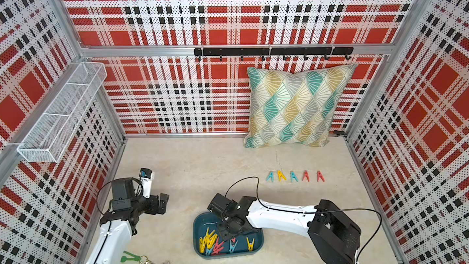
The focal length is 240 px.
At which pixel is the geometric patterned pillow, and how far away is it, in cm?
(297, 108), 95.6 cm
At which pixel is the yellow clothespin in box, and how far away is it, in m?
(207, 241), 0.866 m
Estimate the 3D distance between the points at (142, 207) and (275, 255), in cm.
49.2
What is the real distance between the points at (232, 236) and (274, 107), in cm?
51.8
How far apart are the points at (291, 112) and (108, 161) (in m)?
0.882
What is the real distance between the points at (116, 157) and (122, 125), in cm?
16.8
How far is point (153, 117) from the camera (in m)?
1.221
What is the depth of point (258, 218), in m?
0.604
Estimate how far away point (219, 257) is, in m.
0.843
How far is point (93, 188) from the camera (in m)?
1.031
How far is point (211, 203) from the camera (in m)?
0.722
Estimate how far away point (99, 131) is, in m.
1.095
